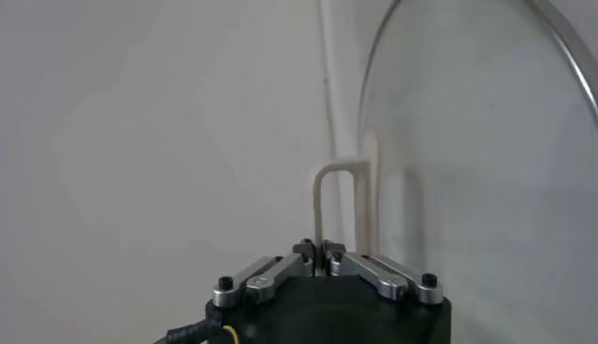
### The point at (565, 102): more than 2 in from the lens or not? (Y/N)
Y.

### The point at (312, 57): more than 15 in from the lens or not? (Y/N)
Y.

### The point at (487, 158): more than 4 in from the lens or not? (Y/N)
Y.

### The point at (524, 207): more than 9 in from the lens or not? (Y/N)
N.

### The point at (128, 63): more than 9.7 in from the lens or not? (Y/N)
Y.

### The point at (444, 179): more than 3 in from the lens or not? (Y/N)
Y.

